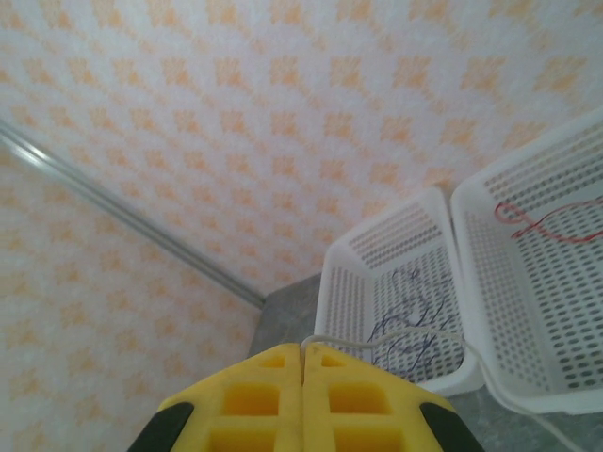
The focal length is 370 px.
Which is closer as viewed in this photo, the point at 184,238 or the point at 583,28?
the point at 583,28

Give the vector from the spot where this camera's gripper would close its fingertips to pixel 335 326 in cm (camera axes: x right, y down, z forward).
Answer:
(5.3, 14.4, 54.6)

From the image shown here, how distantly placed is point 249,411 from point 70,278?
870 millimetres

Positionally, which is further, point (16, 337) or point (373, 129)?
point (16, 337)

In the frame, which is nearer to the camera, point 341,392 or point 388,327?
point 341,392

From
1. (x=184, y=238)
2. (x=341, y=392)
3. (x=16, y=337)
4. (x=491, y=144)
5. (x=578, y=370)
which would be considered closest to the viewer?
(x=341, y=392)

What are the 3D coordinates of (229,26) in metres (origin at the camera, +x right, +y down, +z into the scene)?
(-0.110, -0.285, 0.531)

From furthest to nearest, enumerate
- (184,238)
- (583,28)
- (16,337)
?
(184,238) > (16,337) > (583,28)

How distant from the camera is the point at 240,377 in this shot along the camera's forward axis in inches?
2.89

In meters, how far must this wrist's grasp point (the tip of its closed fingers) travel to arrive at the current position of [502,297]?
0.45

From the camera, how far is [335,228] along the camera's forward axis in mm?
797

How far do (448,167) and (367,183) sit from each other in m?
0.14

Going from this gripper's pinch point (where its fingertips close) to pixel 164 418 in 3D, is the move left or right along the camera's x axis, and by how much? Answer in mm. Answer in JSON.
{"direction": "left", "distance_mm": 23}

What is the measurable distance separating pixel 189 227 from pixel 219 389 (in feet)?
2.94

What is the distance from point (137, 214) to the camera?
2.997ft

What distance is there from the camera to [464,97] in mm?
531

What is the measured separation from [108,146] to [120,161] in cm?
4.0

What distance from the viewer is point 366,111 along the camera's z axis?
0.58 metres

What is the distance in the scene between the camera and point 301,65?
1.807 feet

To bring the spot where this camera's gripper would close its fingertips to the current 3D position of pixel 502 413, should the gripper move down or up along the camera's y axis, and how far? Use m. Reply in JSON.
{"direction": "down", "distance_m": 0.194}

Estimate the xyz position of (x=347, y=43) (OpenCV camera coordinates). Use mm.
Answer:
(59, -251, 513)

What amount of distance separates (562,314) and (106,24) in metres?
0.77

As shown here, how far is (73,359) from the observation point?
0.73 meters

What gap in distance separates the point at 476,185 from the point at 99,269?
79.6 centimetres

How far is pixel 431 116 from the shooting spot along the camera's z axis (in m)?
0.56

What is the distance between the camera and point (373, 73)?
21.06 inches

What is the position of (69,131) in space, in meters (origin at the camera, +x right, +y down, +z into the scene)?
(-0.491, -0.191, 0.759)
